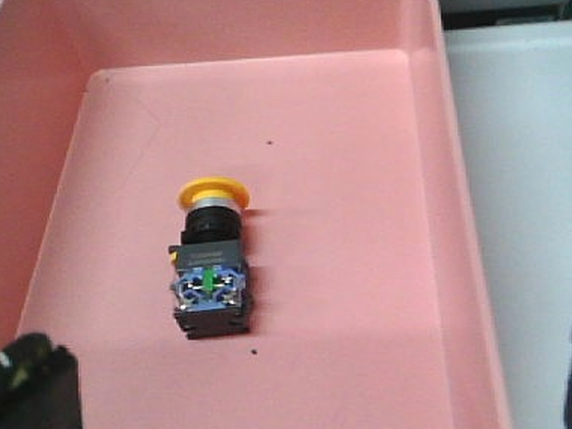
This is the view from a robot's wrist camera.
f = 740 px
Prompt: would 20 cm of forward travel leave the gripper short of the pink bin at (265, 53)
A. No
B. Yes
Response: B.

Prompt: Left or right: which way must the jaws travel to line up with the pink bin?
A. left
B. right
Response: A.

